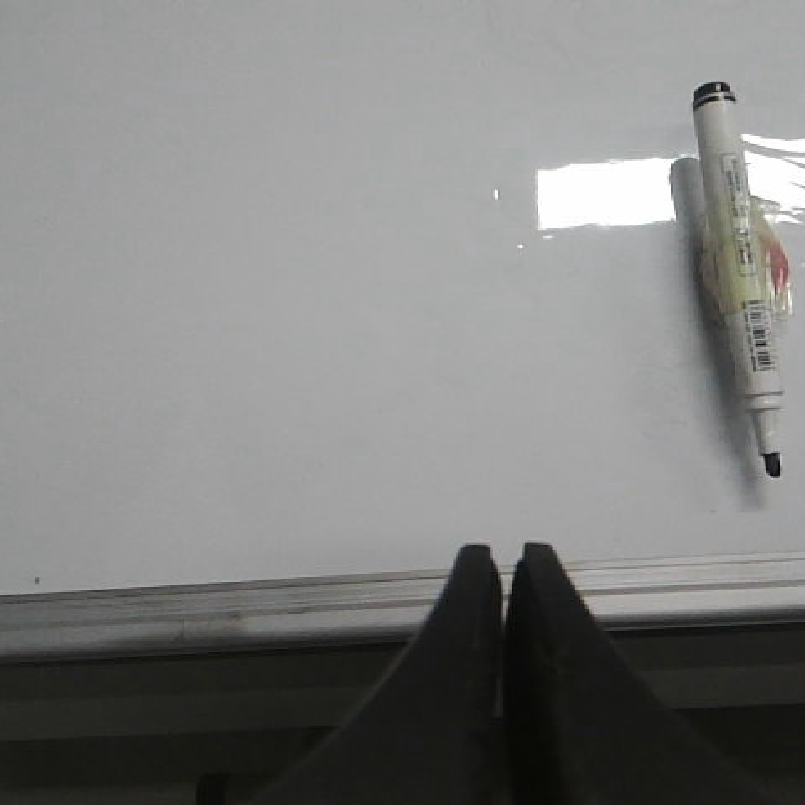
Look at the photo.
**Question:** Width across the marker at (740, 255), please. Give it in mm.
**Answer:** 16 millimeters.

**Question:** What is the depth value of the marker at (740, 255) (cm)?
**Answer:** 27.6 centimeters.

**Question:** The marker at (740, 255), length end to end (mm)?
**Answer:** 136 millimeters.

